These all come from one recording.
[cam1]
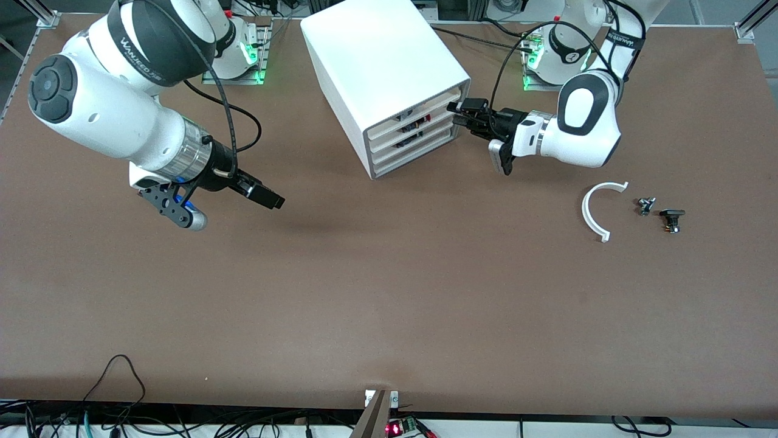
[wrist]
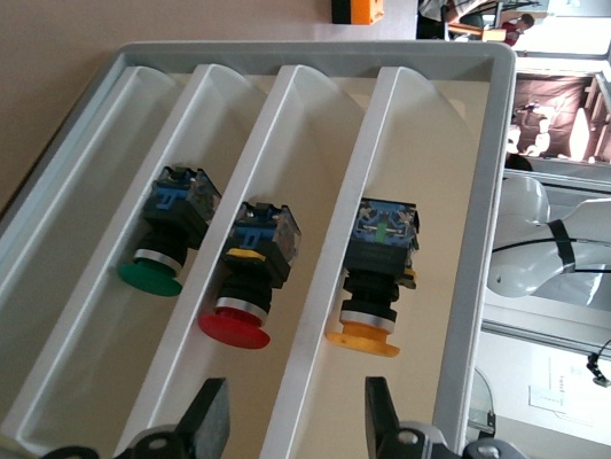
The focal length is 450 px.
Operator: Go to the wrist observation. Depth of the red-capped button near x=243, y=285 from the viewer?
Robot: 24.1 cm
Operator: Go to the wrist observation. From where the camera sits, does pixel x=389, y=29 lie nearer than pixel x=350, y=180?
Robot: no
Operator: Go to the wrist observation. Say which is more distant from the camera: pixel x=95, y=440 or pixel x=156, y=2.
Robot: pixel x=156, y=2
